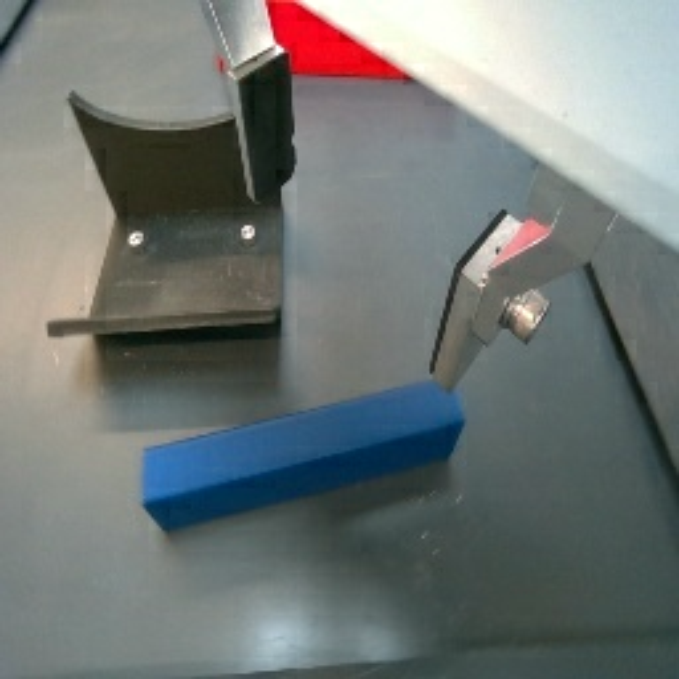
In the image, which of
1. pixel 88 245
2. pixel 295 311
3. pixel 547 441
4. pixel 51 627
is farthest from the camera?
pixel 88 245

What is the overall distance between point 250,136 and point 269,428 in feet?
0.32

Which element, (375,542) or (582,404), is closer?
(375,542)

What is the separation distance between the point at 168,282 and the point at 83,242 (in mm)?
80

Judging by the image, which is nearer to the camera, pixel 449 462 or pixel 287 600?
pixel 287 600

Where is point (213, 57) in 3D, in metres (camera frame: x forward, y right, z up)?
(0.405, -0.117, 0.209)

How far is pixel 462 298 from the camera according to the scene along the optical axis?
0.358ft

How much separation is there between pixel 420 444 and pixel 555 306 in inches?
5.20

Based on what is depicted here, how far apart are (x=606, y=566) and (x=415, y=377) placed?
115 mm

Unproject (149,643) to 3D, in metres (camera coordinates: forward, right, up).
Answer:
(0.185, -0.082, -0.103)

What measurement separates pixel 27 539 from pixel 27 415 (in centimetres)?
5.7

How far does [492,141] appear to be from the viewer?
13.47 inches

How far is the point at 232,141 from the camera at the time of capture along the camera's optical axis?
26.4cm

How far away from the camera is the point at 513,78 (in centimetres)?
6.6

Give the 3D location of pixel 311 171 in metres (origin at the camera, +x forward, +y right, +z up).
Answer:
(0.327, -0.016, 0.100)

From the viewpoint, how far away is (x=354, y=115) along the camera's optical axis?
1.182 feet

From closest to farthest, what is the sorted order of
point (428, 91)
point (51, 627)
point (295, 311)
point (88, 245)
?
point (51, 627), point (295, 311), point (88, 245), point (428, 91)

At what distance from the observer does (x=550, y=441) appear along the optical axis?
0.23 metres

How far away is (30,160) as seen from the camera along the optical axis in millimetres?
335

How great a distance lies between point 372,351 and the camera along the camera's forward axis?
0.827 ft

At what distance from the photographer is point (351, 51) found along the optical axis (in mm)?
374

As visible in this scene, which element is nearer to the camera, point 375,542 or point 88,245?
point 375,542
